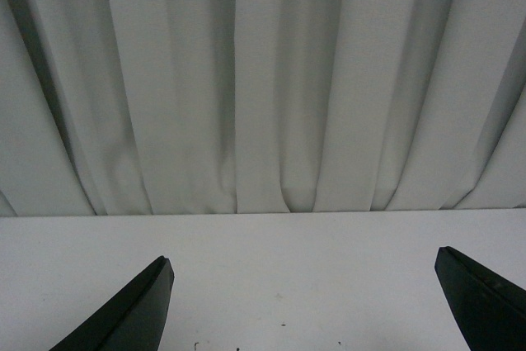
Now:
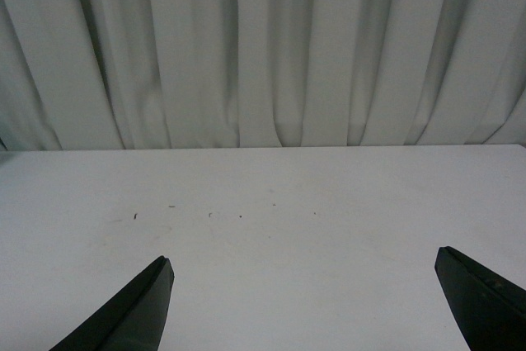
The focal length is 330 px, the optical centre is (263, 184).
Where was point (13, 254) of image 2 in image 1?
[15, 255]
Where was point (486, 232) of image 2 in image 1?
[486, 232]
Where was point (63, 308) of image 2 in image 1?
[64, 308]
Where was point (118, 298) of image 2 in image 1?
on the gripper
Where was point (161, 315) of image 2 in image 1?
on the gripper
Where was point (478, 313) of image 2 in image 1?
on the gripper
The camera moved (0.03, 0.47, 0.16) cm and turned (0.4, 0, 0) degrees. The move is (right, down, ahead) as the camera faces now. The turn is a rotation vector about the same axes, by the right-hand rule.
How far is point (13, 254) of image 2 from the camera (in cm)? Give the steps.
In image 1: (15, 255)
Lens distortion: small
Corrected for the turn = (15, 255) rotated by (-0.4, 0, 0) degrees = (15, 257)
Shift in y = 257 - 254 = 3 px, too small to triangulate
Depth ~ 47.4 cm
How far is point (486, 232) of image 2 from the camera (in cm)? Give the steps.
In image 1: (486, 232)
Lens distortion: small
Corrected for the turn = (486, 232) rotated by (-0.4, 0, 0) degrees = (486, 234)
Shift in y = 234 - 232 = 2 px, too small to triangulate
Depth ~ 50.4 cm
